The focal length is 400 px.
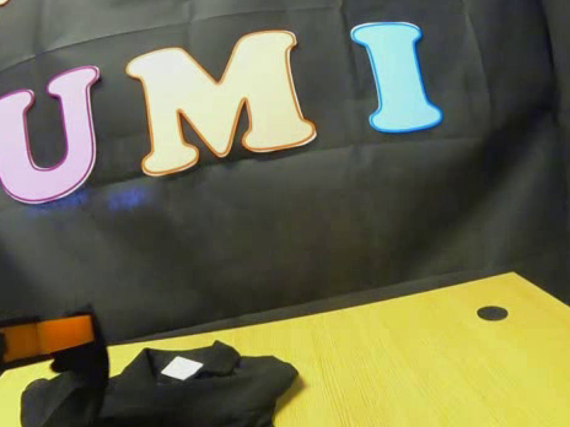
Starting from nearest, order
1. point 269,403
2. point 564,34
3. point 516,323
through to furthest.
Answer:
point 269,403
point 516,323
point 564,34

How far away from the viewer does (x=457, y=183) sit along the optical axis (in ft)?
2.758

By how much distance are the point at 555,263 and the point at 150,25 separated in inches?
46.04

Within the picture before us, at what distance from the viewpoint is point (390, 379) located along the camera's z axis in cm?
44.5

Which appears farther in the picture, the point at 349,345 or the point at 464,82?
the point at 464,82

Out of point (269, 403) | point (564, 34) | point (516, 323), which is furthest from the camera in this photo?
point (564, 34)

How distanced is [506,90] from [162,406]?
3.239 feet

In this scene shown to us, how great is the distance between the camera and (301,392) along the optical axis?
456 mm

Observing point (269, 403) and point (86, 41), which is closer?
point (269, 403)

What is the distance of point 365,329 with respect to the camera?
23.50 inches

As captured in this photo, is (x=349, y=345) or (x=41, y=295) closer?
(x=349, y=345)

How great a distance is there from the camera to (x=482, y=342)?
48.3cm

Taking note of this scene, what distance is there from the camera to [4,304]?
76.0 centimetres

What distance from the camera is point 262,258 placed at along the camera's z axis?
821 mm

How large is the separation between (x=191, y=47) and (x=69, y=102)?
282mm

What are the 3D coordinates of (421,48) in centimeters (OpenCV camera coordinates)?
(28.4, -43.2, 80.0)

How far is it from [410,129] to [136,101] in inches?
22.18

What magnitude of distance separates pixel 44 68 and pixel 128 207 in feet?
1.442

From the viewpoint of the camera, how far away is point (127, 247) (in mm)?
794

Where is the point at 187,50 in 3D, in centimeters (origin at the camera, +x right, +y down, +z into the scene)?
(-20.5, -39.7, 77.6)

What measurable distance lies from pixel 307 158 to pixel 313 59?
0.245 metres

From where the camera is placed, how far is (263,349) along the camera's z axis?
1.957 feet

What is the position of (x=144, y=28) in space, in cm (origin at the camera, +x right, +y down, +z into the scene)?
(-30.5, -47.2, 76.3)
